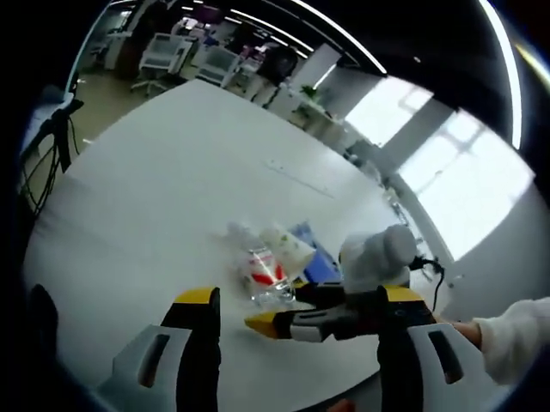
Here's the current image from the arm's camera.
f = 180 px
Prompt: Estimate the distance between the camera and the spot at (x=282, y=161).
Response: 59.1 centimetres

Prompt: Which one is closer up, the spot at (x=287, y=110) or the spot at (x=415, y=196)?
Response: the spot at (x=415, y=196)

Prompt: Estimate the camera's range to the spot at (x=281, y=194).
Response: 46.5 centimetres

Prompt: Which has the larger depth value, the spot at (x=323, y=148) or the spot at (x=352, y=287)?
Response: the spot at (x=323, y=148)

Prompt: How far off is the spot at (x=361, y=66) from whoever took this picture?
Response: 379.9 centimetres

